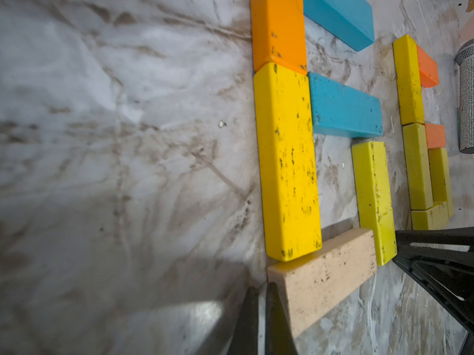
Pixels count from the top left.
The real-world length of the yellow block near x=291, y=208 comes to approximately 3.5 in.
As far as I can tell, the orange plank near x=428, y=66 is 10.4 in from the camera.
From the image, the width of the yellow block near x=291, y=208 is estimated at 1.2 in.
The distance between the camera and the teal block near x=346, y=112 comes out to 5.3 in.
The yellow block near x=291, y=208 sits 3.9 in from the camera.
